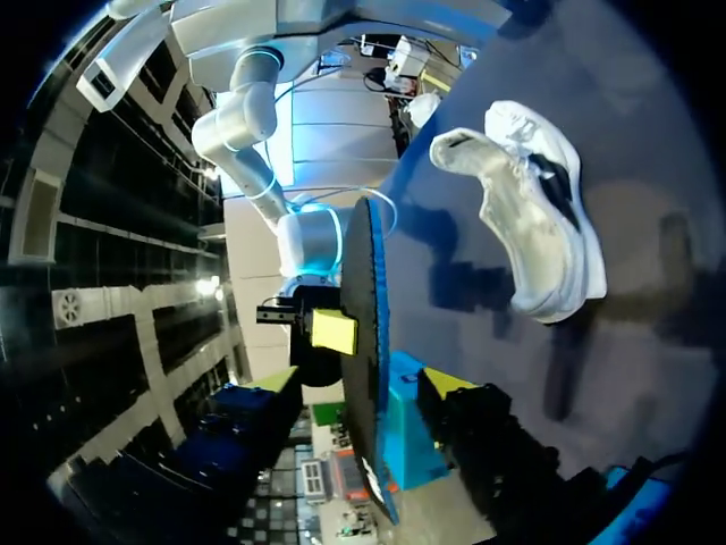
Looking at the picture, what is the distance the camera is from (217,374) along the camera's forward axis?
5.328 meters

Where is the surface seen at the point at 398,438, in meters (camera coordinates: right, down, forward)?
(0.087, 0.371, 0.460)

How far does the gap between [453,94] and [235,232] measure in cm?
223.1

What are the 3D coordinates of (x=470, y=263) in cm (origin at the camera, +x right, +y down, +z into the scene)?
(21.1, -2.7, 43.0)

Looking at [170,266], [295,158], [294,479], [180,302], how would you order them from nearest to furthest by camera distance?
[295,158], [170,266], [180,302], [294,479]

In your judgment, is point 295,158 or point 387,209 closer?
point 387,209

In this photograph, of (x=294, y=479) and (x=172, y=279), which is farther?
(x=294, y=479)

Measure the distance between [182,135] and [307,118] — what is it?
414.8cm

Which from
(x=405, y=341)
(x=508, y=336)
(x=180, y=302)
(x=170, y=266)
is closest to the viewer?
(x=508, y=336)

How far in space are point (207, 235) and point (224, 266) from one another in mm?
1006

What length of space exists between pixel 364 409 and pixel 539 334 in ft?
0.948

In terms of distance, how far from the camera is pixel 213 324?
18.328 feet

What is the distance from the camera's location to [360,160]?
7.257 ft

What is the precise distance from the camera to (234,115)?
1.114 ft

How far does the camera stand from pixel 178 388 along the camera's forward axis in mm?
3633

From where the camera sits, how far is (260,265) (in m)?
2.217

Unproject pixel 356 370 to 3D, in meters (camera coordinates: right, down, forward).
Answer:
(-0.003, 0.056, 0.138)

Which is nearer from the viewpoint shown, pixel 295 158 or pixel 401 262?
pixel 401 262

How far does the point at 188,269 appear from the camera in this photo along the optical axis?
4.614 m

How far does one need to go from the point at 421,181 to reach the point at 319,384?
0.551m

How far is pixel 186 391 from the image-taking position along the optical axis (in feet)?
12.788

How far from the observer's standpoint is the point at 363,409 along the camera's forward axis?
0.122m

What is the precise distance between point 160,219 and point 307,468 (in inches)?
201.41
